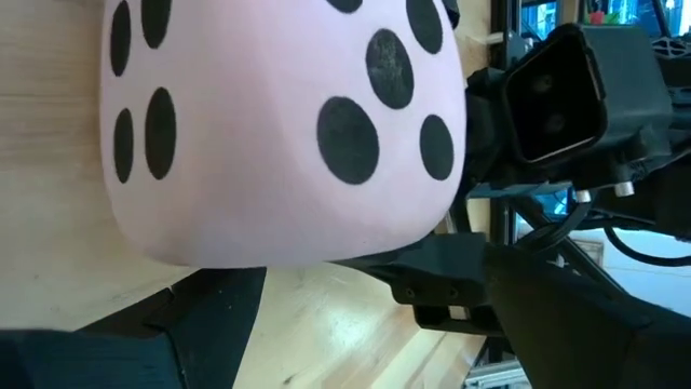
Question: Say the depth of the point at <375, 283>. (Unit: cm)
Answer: Close to 25.0cm.

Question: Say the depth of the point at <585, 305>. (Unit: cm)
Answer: Close to 6.7cm.

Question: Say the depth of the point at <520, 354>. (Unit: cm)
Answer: Close to 8.8cm.

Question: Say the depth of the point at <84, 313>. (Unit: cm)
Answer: Close to 10.7cm.

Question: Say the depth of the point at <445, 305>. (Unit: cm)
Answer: Close to 15.4cm.

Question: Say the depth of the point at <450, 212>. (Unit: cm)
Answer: Close to 17.2cm.

